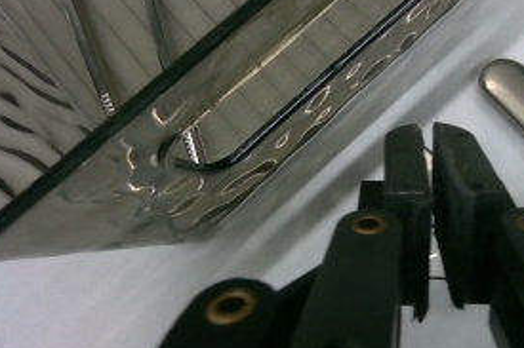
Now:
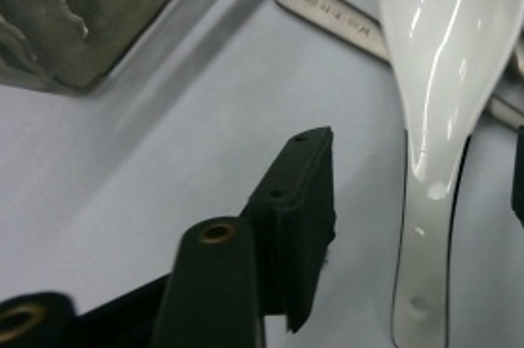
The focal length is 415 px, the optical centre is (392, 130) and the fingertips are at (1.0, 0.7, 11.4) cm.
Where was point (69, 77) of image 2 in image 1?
[176, 222]
